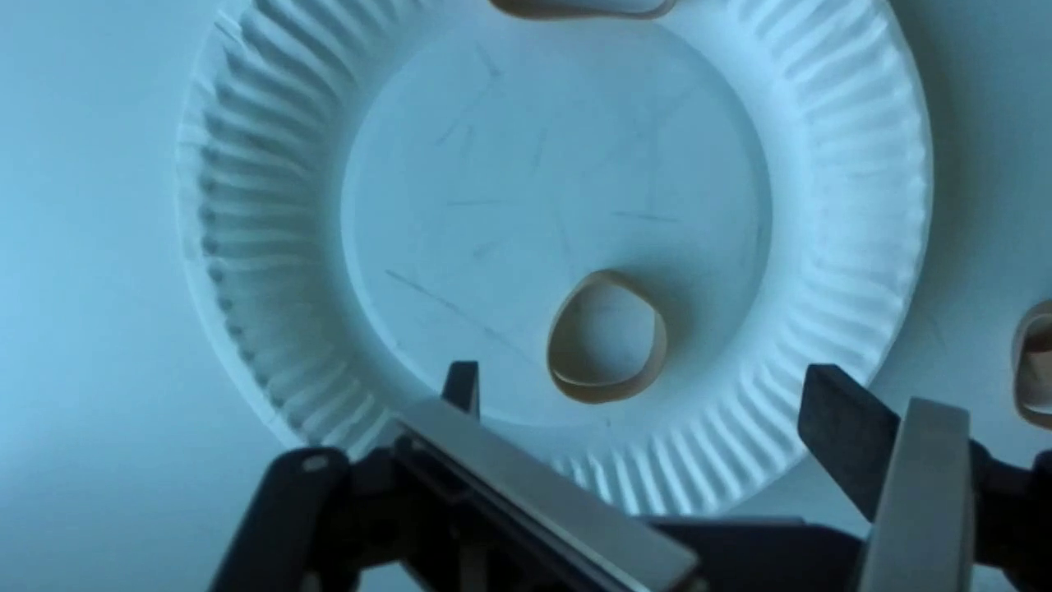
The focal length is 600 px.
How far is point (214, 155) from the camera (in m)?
0.193
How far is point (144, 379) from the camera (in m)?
0.220
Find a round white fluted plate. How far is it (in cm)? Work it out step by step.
Position in the image: (447, 154)
Edge pixels: (187, 256), (922, 256)
Apparent size = 922 - 187 = 735 px
Actual size ≈ 24.1 cm
Depth = focal length · actual size / apparent size = 600 · 24.1 / 735 = 19.7 cm
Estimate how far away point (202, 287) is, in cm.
20.6
